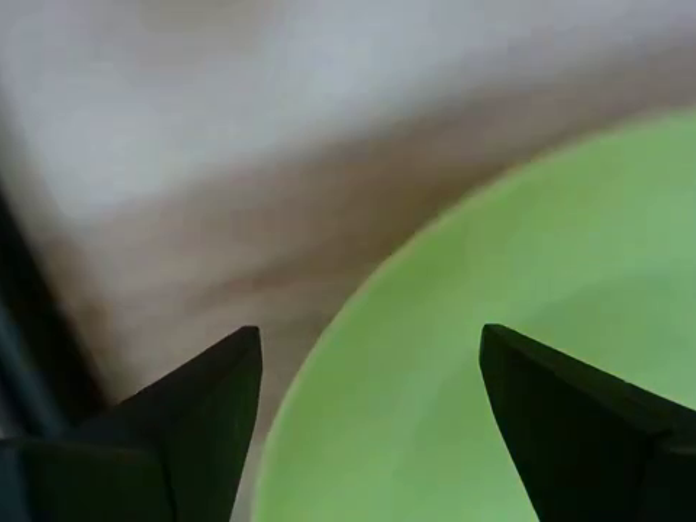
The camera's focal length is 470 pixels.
### Distance of the spot at [332, 168] from camera < 180 mm? Reply YES or NO.
YES

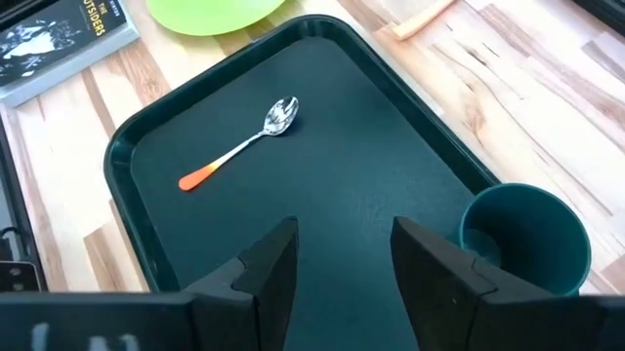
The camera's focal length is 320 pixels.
### Distance of the spot at [473, 257] from camera < 30 mm? Reply YES or NO.
NO

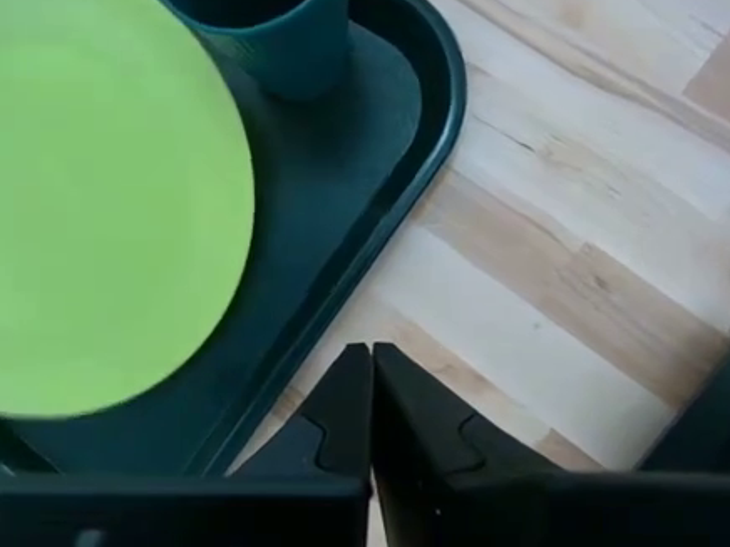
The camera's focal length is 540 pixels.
### Distance of the spot at [476, 29] from camera < 580 mm? Reply YES or NO.
YES

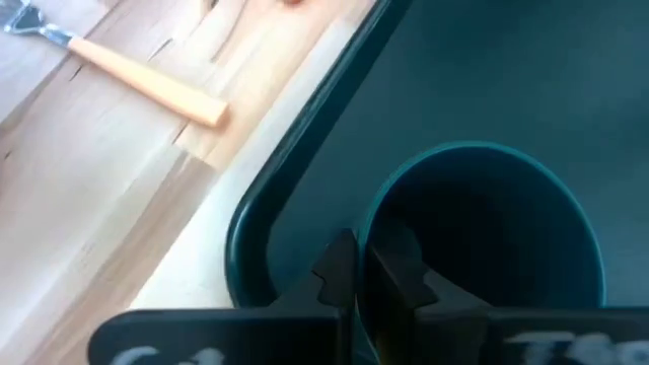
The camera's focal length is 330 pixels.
### Distance of the spot at [533, 156] from camera < 100 mm? Reply YES or NO.
NO

